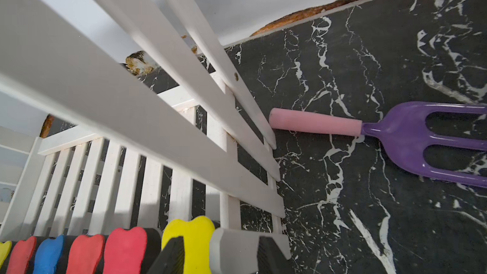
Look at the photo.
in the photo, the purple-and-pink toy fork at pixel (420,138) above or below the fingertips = above
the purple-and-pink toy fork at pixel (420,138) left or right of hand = right
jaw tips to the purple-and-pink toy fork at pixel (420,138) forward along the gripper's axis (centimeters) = 12.0
